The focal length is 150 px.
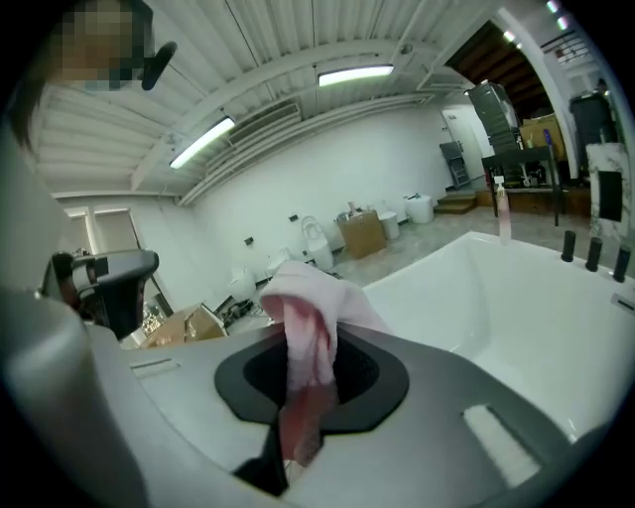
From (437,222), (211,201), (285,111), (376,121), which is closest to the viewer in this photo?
(285,111)

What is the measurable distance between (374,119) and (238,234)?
387.3 centimetres

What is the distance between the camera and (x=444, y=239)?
1.657 m

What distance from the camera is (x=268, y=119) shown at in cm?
187.3

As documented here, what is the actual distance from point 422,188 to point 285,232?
3160mm

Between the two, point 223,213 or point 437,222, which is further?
point 223,213

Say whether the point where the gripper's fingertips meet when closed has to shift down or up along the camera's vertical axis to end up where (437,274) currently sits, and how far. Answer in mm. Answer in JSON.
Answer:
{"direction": "down", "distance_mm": 62}

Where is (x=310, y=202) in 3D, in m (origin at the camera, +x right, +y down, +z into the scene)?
(-0.161, -0.898, 2.915)

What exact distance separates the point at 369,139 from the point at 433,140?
5.404ft

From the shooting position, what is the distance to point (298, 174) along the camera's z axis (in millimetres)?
2789

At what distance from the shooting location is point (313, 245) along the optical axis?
269.5 centimetres

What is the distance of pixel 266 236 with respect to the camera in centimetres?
308.1

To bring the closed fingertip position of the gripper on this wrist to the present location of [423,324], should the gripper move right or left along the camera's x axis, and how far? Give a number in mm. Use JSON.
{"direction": "right", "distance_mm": 441}

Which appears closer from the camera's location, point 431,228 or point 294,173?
point 431,228

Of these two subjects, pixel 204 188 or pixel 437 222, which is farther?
pixel 204 188

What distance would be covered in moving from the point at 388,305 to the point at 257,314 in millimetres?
1985

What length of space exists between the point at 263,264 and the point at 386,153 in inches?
140.87

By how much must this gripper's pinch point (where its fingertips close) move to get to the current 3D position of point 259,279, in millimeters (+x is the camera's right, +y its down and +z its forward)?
(-1360, 684, 3202)

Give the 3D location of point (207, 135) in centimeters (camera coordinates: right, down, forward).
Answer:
(-144.3, -147.2, 141.0)

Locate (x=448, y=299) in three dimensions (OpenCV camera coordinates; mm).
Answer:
(564, 222, 504)

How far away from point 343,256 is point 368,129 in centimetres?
269.1

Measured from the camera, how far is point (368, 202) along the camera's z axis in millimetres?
2893

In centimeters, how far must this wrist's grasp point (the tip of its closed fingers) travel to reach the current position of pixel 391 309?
57.4

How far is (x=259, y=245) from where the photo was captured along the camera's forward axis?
3.129m

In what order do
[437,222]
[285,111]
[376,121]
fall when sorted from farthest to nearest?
[376,121], [437,222], [285,111]

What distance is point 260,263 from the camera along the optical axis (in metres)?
3.220

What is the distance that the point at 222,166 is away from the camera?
7.556 ft
